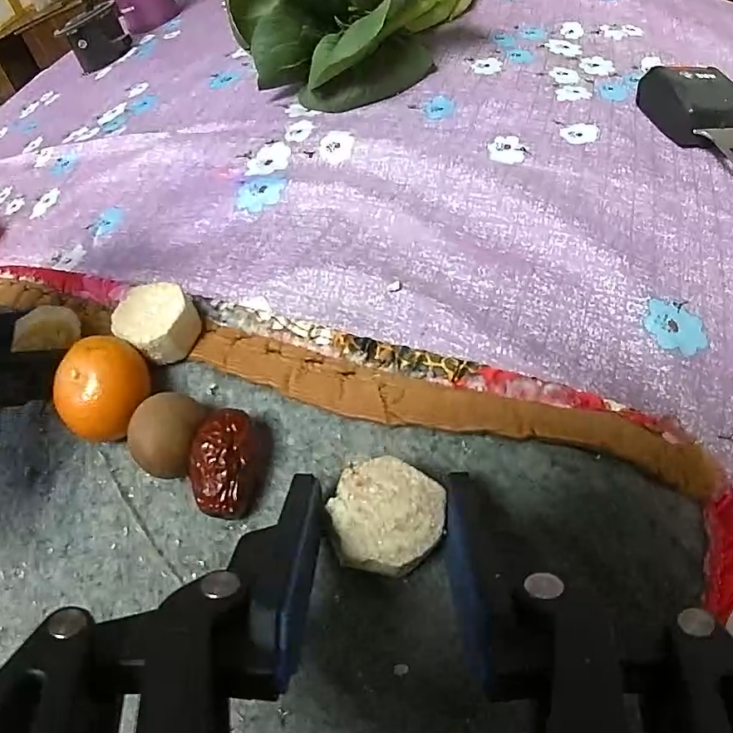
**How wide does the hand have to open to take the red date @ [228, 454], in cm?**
2 cm.

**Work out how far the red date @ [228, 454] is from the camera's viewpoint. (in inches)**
5 in.

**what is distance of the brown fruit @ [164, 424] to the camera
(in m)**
0.13 m.

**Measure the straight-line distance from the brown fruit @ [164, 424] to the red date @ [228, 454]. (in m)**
0.02 m.

